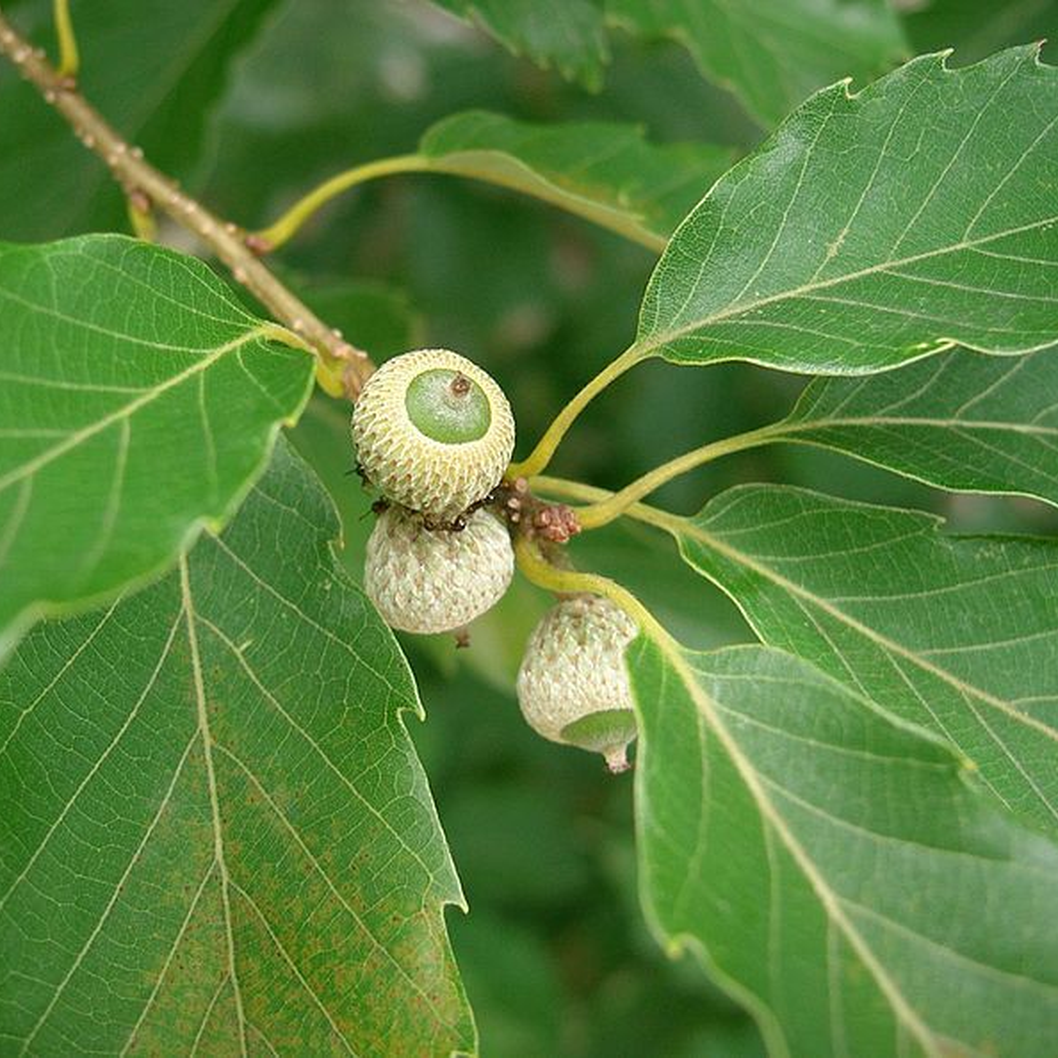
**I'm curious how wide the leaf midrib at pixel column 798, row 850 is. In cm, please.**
about 0.1 cm

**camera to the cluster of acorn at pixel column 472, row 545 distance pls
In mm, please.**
about 183 mm

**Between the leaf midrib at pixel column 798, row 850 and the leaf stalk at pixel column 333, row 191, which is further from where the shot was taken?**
the leaf stalk

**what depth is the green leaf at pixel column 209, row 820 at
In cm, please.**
about 18.2 cm

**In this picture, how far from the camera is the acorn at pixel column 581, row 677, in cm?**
about 18.3 cm

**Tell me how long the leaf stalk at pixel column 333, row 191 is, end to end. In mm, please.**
about 20 mm

